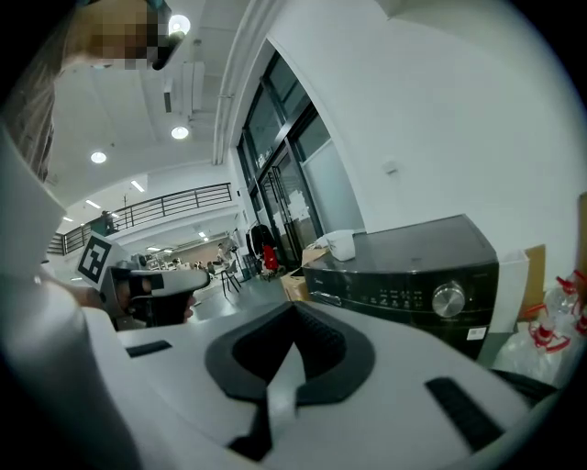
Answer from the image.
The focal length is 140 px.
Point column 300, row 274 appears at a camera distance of 63.9 in.
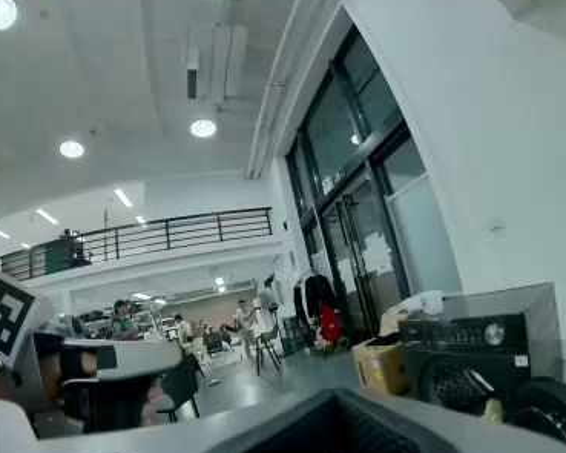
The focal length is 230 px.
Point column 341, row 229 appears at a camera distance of 142.8 in.
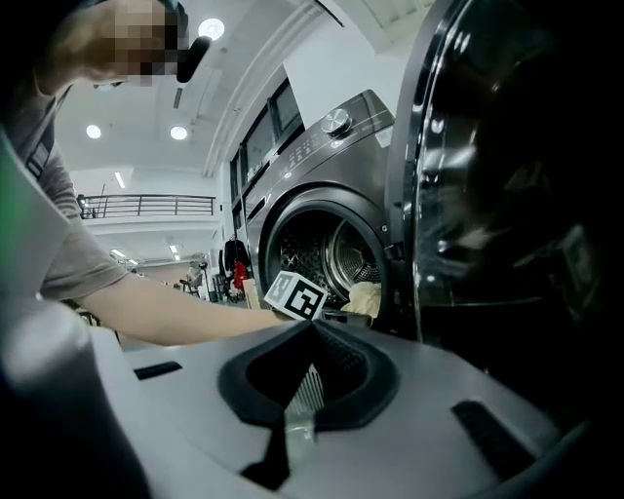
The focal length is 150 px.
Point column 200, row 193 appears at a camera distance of 179.6 in.
